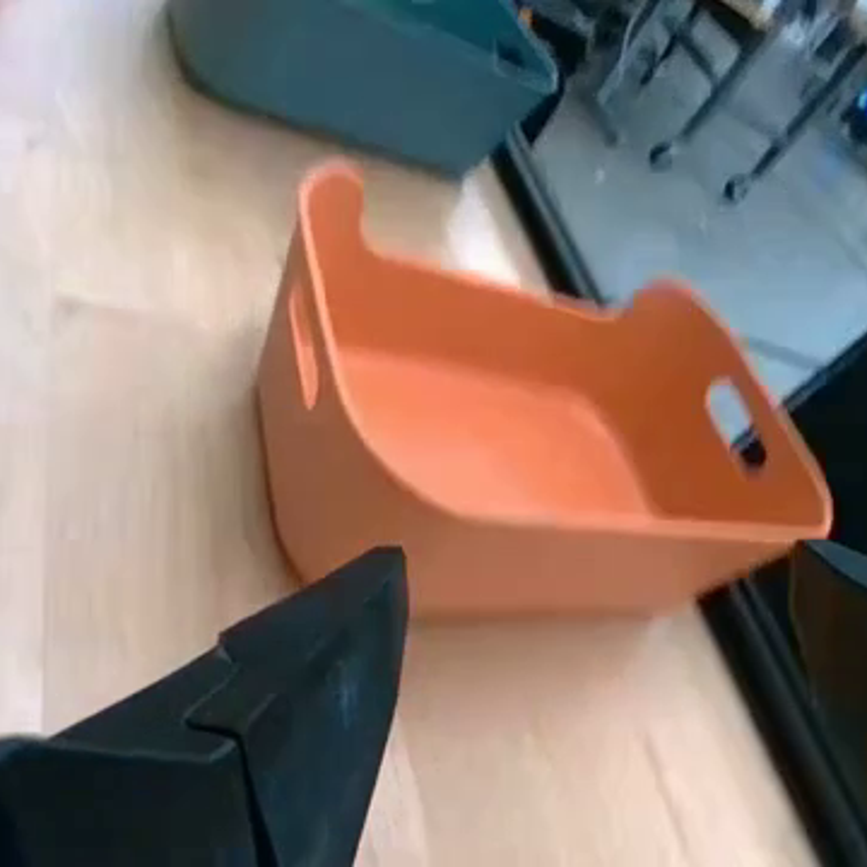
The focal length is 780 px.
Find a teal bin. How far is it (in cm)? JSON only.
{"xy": [408, 75], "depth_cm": 39.9}
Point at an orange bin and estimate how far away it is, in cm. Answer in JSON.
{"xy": [494, 437], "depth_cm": 33.9}
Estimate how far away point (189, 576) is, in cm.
22.5
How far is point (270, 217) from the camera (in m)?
0.352
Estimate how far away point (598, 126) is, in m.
3.509
